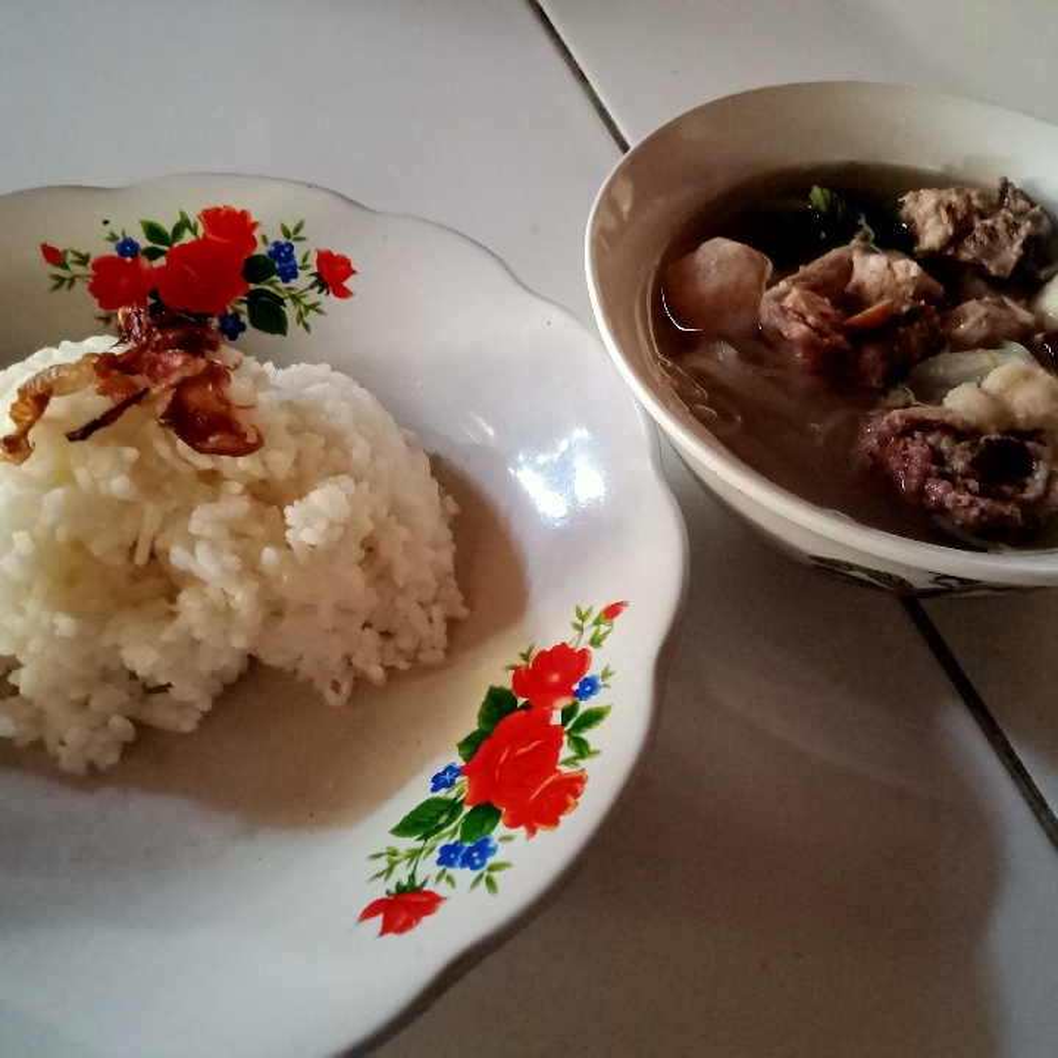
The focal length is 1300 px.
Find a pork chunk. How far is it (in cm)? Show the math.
Position in the image: (963, 468)
Edges: (864, 435), (1057, 498)
Size in the image = √((1057 - 864)² + (498 - 435)²) = 203 px
Physical size ≈ 5.0 cm
Depth = focal length · physical size / size in the image = 1300 · 5.0 / 203 = 32.0 cm
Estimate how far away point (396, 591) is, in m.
0.330
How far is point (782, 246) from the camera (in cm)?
39.1
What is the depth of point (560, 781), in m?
0.270
